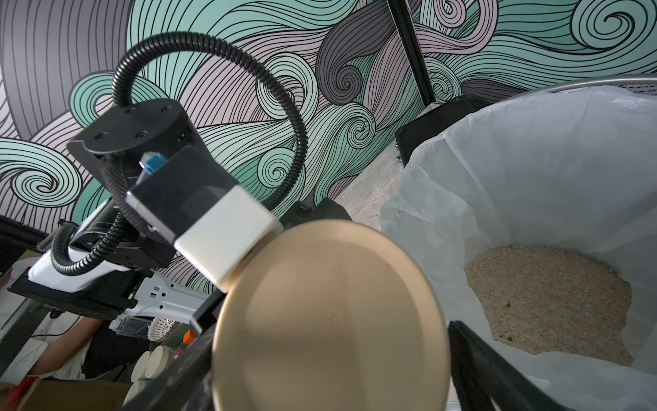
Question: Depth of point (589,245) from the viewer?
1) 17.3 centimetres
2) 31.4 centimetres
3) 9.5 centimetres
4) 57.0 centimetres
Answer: 2) 31.4 centimetres

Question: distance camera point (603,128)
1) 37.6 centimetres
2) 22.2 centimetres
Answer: 2) 22.2 centimetres

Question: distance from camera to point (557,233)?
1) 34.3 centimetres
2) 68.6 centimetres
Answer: 1) 34.3 centimetres

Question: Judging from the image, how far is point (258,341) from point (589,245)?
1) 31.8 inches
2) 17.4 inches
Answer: 2) 17.4 inches

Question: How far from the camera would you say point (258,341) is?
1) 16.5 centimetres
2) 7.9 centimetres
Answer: 2) 7.9 centimetres

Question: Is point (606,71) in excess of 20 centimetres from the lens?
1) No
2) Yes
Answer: 2) Yes

